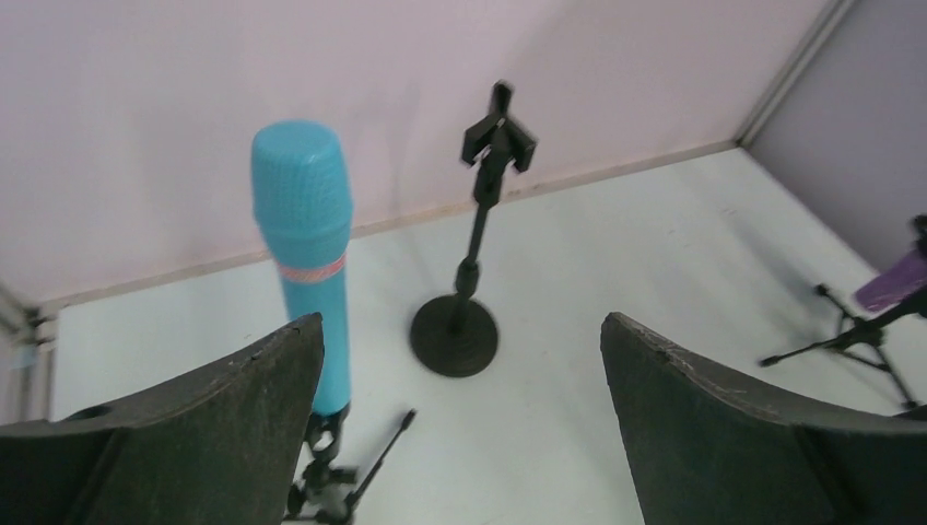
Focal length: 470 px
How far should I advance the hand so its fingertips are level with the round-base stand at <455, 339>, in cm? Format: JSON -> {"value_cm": 21.4}
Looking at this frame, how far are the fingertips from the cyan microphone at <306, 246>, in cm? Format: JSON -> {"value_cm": 10.3}
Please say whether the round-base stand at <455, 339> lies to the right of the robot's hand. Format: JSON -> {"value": false}
